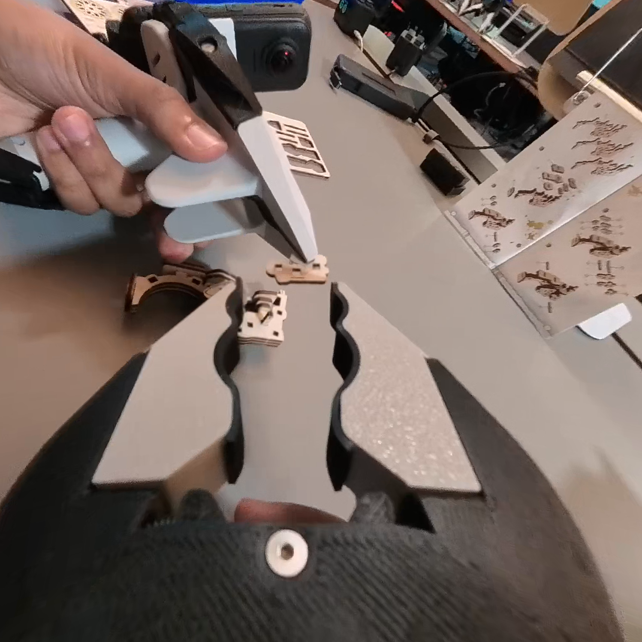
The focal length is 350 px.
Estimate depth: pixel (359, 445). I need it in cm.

7.1 cm

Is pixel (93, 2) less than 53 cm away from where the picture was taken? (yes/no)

Yes

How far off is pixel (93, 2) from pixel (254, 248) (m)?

0.294 m

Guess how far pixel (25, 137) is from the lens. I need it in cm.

14.7 cm

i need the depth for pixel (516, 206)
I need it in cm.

38.4 cm

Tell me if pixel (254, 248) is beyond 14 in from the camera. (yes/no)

No

